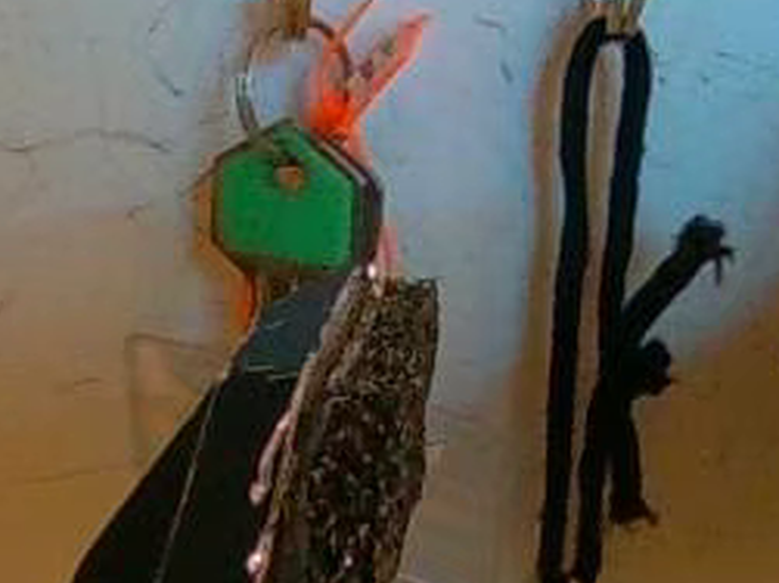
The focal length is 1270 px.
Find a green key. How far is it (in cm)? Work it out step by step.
Position in the image: (296, 212)
Endpoints: (217, 243), (364, 170)
Size in the image = √((364 - 217)² + (243 - 170)²) = 164 px
Physical size ≈ 1.7 cm
Depth = focal length · physical size / size in the image = 1270 · 1.7 / 164 = 13.2 cm
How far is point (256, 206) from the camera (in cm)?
12.7
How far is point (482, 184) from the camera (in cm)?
14.2
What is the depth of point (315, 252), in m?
0.126
